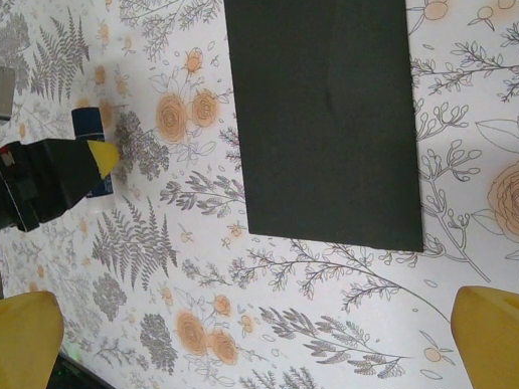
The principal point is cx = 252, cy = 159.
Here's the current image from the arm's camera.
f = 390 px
Q1. position of the envelope wrt camera, x right, y down, z forward, units cm?
A1. (3.9, -7.6, 23.7)

